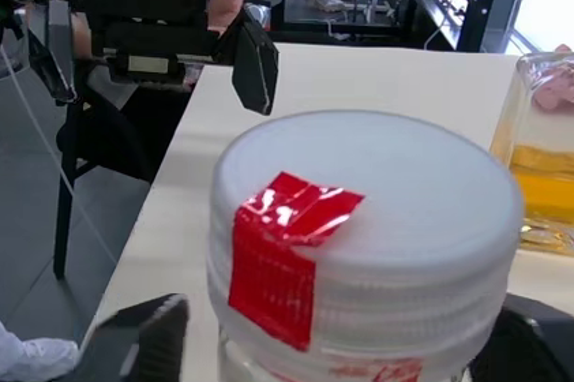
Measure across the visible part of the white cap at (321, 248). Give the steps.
Actual size ≈ 3.8 cm
Opposite edges: (210, 237), (508, 267)
Size in pixels = √((508 - 210)² + (267 - 237)²) = 300 px
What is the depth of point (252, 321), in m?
0.068
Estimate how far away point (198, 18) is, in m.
0.270
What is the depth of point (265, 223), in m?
0.062
